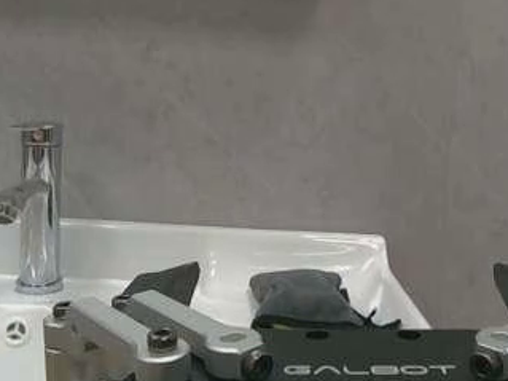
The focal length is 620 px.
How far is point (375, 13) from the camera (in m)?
0.769
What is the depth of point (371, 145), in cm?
77.8
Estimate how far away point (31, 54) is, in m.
0.738
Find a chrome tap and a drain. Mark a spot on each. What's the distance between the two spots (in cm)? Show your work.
Chrome tap: at (32, 195), depth ~ 63.0 cm
Drain: at (15, 330), depth ~ 62.9 cm
Gap across the image ~ 14.0 cm
Depth gap = 63.0 - 62.9 = 0.1 cm
Straight-line distance = sqrt(gap across the image**2 + depth gap**2) = sqrt(14.0**2 + 0.1**2) = 14.0 cm
